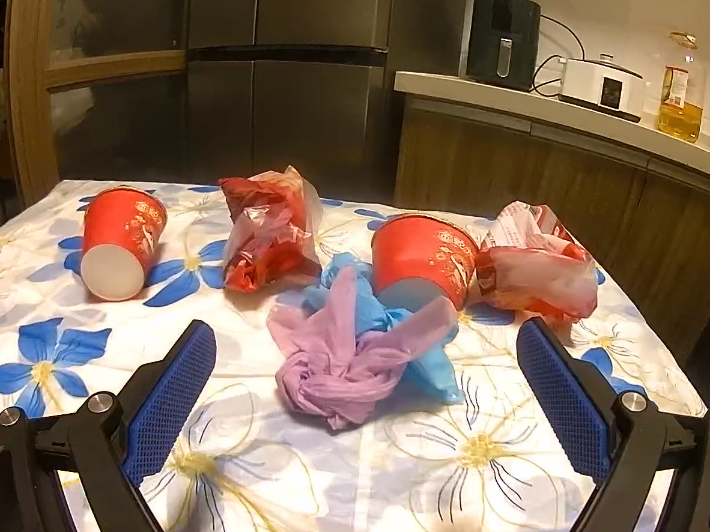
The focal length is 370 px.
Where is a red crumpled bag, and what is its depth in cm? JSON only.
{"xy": [272, 233], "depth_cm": 24.4}
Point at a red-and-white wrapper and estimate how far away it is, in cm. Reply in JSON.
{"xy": [536, 269], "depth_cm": 23.8}
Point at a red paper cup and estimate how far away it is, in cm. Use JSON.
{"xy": [428, 257], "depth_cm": 23.5}
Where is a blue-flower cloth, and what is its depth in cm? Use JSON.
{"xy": [260, 480], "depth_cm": 13.5}
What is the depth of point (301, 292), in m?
0.27
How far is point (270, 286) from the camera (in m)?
0.27
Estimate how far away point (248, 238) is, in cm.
25.4
